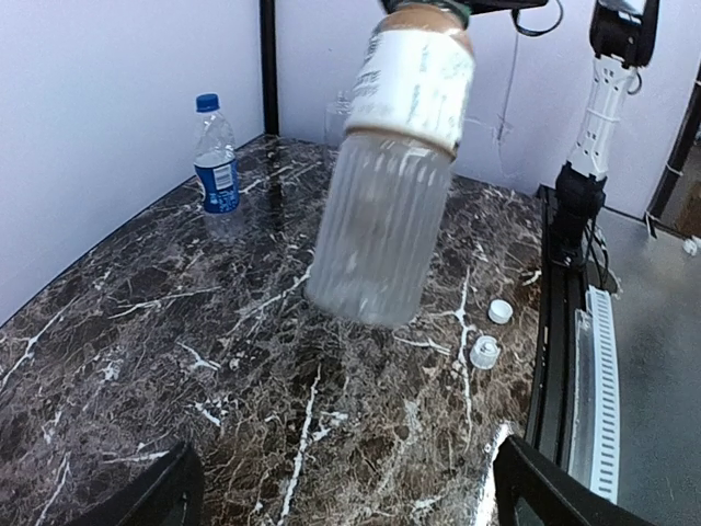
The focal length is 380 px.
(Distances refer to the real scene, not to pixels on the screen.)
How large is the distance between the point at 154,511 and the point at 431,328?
0.423 metres

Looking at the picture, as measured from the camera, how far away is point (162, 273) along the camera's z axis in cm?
51.9

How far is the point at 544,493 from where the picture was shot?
0.065 meters

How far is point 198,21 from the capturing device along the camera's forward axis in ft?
2.097

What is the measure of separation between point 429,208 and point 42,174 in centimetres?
60.9

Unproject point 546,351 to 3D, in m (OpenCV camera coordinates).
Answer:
(0.267, 0.113, 0.432)

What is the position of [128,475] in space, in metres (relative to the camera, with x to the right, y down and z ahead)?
(-0.212, 0.210, 0.293)

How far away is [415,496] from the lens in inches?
11.70

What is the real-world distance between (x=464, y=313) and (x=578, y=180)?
294 mm

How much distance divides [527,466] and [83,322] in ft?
1.788

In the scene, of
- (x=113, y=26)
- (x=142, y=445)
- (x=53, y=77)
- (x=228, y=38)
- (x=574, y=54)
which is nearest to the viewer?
(x=142, y=445)

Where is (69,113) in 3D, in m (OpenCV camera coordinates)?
(-0.443, -0.246, 0.467)

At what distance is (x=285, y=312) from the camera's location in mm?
472

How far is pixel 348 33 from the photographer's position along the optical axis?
0.777m

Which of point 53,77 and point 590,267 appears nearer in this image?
point 53,77

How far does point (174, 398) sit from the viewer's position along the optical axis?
0.368 meters

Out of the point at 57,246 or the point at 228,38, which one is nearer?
the point at 57,246

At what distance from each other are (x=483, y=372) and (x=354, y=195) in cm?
34.1

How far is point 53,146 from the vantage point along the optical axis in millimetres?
459

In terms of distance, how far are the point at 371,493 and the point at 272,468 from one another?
97 mm

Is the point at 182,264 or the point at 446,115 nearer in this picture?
the point at 446,115

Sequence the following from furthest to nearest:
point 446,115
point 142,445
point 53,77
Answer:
1. point 53,77
2. point 142,445
3. point 446,115

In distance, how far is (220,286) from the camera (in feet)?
1.653
